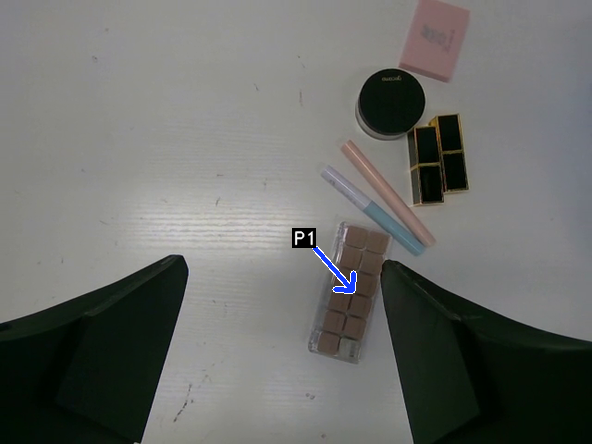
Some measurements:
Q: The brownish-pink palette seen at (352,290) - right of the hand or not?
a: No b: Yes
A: b
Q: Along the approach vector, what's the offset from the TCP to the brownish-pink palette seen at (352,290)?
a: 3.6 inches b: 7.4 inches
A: a
